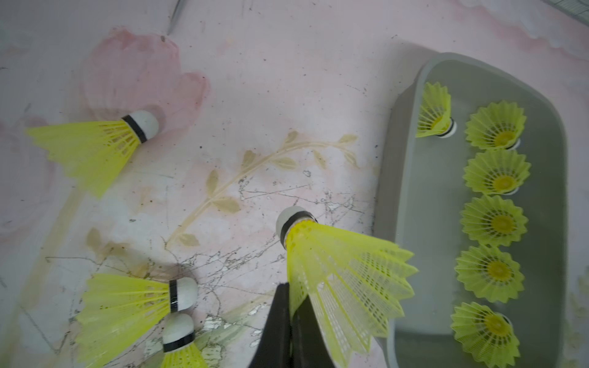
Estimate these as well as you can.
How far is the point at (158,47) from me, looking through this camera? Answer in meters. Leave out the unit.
0.218
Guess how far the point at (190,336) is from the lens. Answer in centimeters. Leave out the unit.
18.9
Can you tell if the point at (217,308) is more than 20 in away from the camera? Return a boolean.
false
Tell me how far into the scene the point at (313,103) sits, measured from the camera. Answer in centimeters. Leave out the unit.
25.8
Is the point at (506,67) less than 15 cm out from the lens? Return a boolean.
false
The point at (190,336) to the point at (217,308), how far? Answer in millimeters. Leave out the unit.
31
